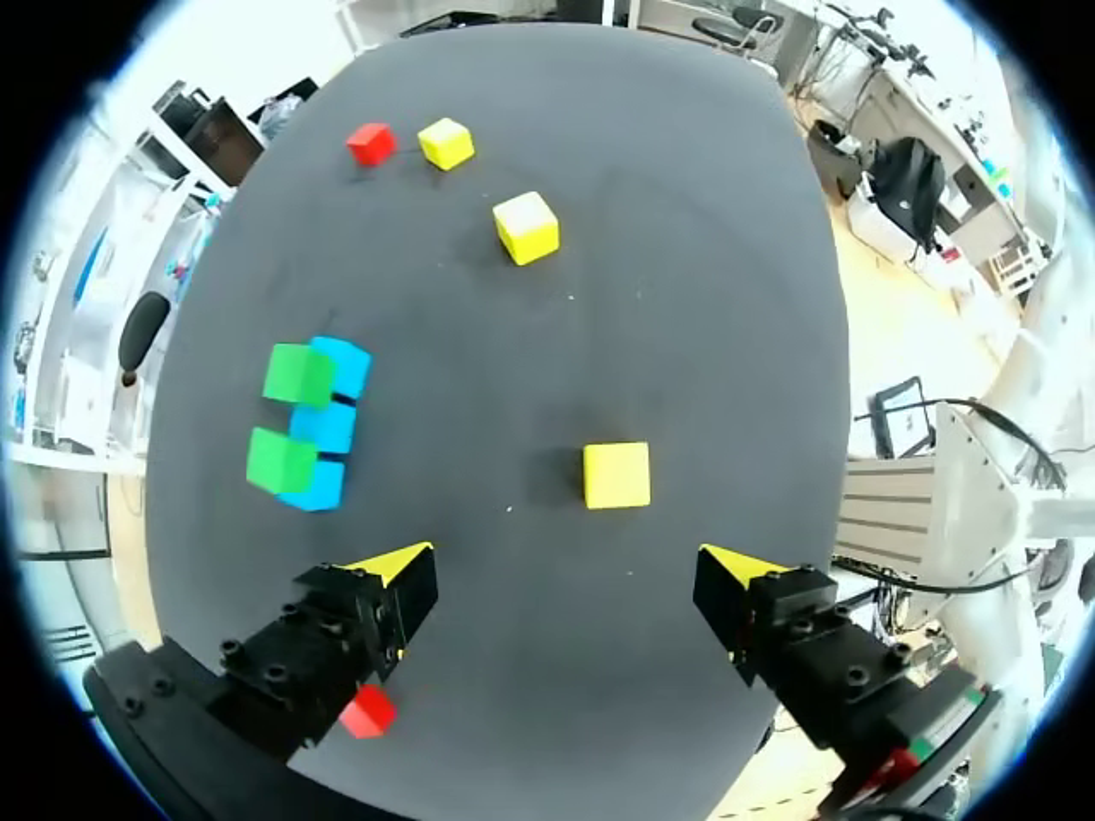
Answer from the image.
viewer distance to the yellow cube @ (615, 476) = 17 cm
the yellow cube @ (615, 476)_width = 3 cm
